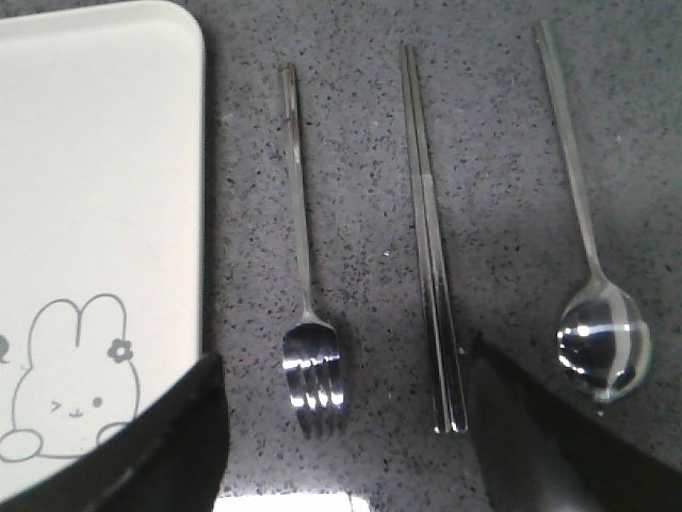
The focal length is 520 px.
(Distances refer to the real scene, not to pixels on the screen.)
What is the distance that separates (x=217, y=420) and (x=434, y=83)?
215 millimetres

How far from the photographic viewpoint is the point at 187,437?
0.087 meters

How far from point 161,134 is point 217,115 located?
31mm

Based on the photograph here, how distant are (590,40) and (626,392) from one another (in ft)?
0.559

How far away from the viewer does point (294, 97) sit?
273mm

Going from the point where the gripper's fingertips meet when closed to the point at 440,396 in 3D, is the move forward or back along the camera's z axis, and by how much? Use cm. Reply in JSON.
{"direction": "forward", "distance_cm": 10.6}

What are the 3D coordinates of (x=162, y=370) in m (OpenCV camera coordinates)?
(-0.080, 0.058, 0.240)

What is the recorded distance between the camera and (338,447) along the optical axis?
8.79 inches

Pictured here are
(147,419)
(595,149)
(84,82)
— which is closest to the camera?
(147,419)

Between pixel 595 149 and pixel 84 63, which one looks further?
pixel 84 63

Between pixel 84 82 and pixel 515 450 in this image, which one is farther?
pixel 84 82

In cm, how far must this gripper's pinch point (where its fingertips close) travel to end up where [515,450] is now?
3.9

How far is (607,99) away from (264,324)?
19.6 cm

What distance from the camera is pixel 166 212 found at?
26.2cm

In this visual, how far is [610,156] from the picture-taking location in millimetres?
248

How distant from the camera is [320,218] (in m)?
0.255

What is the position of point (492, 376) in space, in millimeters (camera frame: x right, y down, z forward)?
(28, 24, 97)

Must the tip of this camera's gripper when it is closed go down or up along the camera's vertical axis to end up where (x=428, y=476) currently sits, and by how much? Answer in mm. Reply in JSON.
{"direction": "down", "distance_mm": 63}

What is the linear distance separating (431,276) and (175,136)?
14.9 centimetres

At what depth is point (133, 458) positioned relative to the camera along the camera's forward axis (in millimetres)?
75

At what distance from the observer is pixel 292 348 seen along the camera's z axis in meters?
0.226

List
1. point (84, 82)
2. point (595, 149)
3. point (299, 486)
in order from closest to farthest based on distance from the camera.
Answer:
point (299, 486), point (595, 149), point (84, 82)

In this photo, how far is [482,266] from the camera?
0.239m

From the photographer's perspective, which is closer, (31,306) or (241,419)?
(241,419)

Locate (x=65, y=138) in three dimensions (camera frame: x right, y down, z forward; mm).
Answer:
(-144, -56, 280)

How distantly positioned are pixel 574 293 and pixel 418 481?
4.11 inches

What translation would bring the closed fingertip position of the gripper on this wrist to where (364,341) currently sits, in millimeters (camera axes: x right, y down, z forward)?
(9, 12, 118)
